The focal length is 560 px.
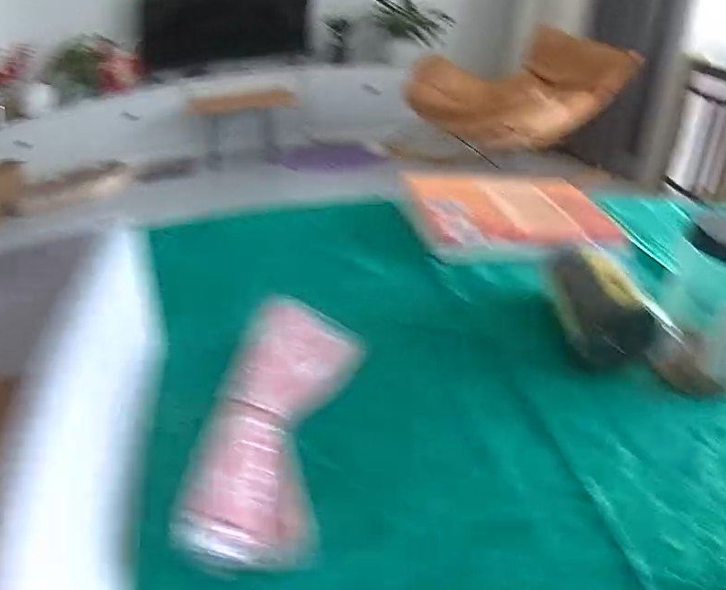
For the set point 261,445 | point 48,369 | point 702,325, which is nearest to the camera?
point 48,369

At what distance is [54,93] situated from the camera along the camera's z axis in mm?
2476

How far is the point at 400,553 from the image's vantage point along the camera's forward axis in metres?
0.24

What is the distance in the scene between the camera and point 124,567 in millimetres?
239

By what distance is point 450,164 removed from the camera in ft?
7.99

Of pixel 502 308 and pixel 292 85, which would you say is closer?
pixel 502 308

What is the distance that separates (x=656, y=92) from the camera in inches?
90.20

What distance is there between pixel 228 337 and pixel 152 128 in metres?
2.53

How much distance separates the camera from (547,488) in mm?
277

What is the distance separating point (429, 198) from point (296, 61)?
2.45m

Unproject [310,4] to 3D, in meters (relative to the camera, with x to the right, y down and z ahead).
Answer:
(-0.325, -1.478, 2.579)

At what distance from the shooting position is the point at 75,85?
8.165 ft

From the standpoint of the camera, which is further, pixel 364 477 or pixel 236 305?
pixel 236 305

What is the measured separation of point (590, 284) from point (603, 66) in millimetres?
2101

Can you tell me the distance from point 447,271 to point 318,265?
11.2 centimetres

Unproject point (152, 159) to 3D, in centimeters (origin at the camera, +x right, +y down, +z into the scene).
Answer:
(-105.6, -71.9, 265.2)

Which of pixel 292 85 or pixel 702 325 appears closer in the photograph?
pixel 702 325

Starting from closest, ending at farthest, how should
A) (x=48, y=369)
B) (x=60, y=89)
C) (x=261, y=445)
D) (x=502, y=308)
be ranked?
1. (x=48, y=369)
2. (x=261, y=445)
3. (x=502, y=308)
4. (x=60, y=89)

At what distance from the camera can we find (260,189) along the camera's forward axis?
88.89 inches

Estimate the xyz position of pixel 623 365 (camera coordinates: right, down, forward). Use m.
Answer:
(0.179, 0.044, 0.362)

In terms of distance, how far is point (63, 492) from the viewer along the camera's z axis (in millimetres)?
193

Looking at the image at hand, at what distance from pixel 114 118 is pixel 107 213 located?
64.6 cm

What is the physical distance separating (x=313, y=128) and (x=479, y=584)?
8.961ft
